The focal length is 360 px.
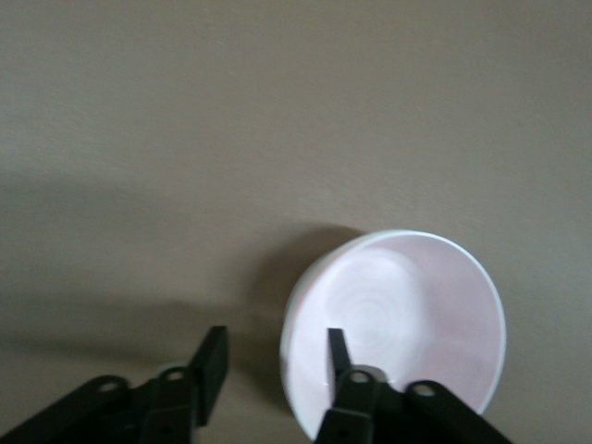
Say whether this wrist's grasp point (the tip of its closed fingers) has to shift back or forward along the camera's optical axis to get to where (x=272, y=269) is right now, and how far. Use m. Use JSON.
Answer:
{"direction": "forward", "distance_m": 0.042}

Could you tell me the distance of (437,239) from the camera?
18.0 centimetres

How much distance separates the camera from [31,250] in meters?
0.178

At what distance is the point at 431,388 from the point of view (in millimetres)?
108

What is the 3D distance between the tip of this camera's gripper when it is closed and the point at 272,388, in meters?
0.056

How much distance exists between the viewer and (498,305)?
0.191 m

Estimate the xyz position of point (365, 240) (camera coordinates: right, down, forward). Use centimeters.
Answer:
(3.5, 0.7, 18.6)

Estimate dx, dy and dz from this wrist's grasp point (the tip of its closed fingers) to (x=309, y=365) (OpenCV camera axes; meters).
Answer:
(0.016, 0.014, 0.030)

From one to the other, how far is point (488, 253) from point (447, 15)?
15.8 cm

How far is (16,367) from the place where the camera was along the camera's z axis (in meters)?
0.179

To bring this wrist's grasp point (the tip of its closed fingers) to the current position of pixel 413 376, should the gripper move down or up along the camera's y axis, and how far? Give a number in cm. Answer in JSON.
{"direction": "down", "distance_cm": 2.8}

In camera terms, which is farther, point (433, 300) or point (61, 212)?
point (433, 300)

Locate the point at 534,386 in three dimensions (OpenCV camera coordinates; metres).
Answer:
(0.169, 0.115, 0.255)

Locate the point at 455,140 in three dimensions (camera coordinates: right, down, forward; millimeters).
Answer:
(102, -56, 232)

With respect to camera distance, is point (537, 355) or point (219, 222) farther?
point (537, 355)

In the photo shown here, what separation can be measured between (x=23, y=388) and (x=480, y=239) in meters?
0.277

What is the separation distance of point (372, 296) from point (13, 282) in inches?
7.42

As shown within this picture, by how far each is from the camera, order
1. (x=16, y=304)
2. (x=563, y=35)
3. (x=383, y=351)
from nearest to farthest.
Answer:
(x=16, y=304) < (x=383, y=351) < (x=563, y=35)

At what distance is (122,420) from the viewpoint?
10.4 cm

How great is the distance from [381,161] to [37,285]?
0.656ft

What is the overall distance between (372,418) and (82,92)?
0.643 feet

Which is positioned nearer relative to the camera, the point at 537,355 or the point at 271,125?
the point at 271,125

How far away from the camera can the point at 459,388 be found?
20.0 centimetres

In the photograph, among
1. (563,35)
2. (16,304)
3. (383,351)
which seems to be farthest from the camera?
(563,35)

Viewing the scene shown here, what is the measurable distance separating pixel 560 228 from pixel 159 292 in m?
0.272

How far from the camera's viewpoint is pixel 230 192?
20.0 centimetres

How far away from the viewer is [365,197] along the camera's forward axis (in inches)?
8.61
